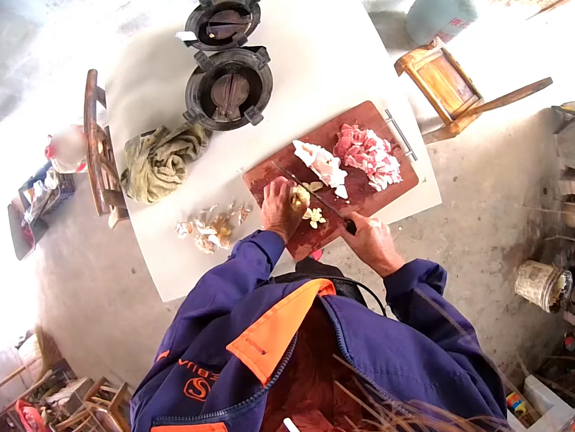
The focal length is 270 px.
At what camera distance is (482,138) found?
4.066ft

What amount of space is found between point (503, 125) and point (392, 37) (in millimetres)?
899

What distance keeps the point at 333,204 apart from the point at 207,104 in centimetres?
38.3

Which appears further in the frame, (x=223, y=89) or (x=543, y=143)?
(x=543, y=143)

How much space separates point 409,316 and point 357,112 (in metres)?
0.459

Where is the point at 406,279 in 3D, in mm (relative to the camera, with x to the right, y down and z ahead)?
(191, 104, 396)

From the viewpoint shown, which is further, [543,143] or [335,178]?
[543,143]

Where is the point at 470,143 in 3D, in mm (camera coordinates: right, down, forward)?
(1047, -429, 1248)

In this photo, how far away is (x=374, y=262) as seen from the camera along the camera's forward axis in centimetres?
44.6

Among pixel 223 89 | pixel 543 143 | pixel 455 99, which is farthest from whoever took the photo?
pixel 543 143

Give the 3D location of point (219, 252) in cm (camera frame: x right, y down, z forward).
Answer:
(-16.7, 8.7, 63.1)

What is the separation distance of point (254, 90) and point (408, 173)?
414 millimetres

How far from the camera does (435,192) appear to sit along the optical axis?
612 millimetres

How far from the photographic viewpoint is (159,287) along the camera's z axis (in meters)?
0.652

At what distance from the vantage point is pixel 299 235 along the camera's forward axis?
61.0 centimetres

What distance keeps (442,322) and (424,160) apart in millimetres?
422

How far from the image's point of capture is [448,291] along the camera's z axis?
1290 millimetres

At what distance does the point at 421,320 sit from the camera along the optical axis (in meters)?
0.361

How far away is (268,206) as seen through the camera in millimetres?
546

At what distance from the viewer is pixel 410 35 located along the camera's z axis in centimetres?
117.2

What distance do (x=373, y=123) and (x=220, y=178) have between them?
384 millimetres

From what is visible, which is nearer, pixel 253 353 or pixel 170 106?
pixel 253 353

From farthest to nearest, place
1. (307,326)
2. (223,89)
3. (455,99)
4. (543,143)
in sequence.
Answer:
(543,143), (455,99), (223,89), (307,326)
